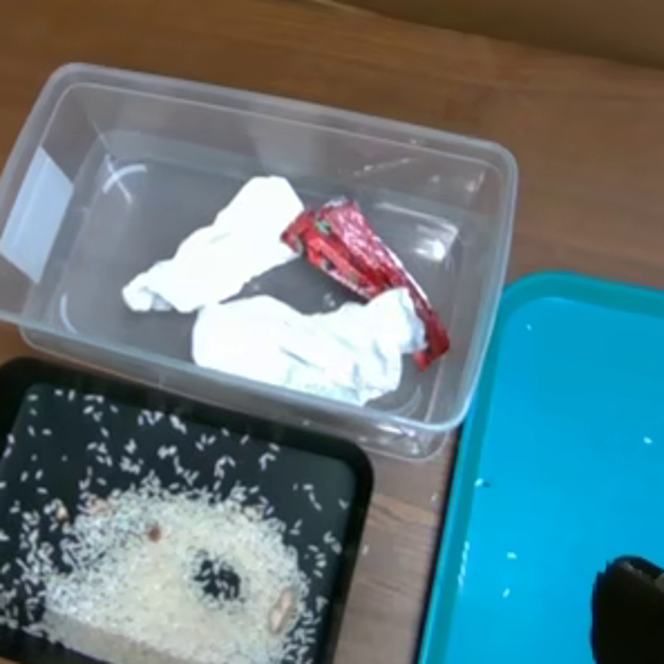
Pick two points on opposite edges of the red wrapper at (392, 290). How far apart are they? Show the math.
Physical span ~ 13.2 cm
Opposite edges: (306, 211), (448, 341)
Apparent span = sqrt((448 - 306)**2 + (341 - 211)**2) = 193 px
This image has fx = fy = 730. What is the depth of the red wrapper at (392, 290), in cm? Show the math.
Distance from the camera = focal length * physical span / apparent span = 730 * 13.2 / 193 = 49.9 cm
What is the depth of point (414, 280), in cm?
50.2
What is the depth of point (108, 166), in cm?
57.2
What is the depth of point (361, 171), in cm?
51.9
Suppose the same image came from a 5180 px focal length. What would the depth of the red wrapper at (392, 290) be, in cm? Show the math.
Distance from the camera = focal length * physical span / apparent span = 5180 * 13.2 / 193 = 354.3 cm
